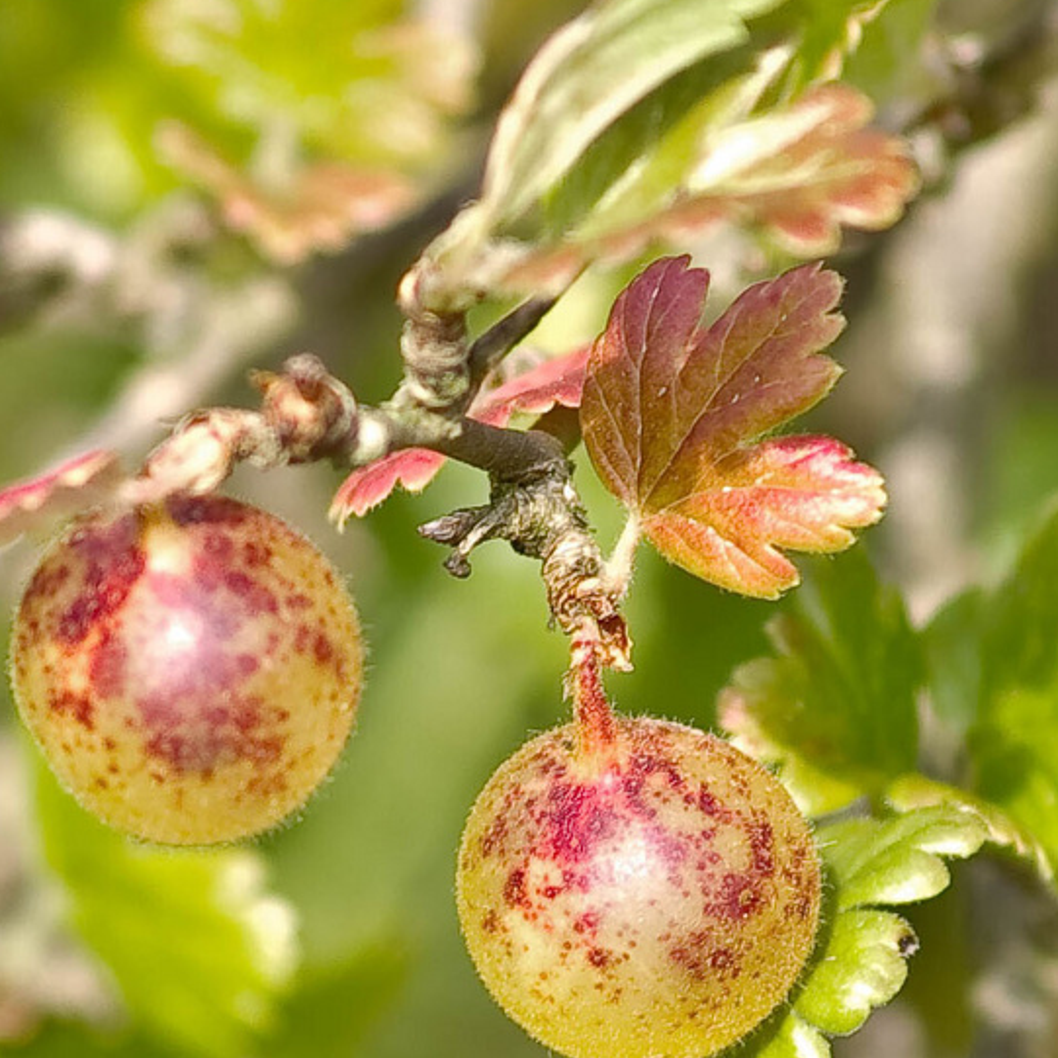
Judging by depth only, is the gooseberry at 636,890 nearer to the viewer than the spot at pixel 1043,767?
Yes.
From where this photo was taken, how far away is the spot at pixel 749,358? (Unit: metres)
0.129 m.
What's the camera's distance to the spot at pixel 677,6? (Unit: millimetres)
125 mm.
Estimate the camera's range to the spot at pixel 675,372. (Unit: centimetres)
12.8 cm.
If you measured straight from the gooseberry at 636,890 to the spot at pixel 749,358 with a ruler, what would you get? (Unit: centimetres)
2.2 cm.
